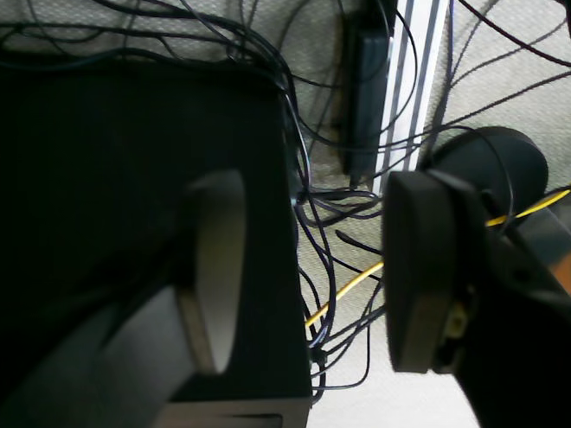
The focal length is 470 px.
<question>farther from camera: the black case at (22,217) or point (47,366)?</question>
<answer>The black case at (22,217)</answer>
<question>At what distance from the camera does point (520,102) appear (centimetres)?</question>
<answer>65.3 centimetres</answer>
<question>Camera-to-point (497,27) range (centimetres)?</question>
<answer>59.2 centimetres</answer>
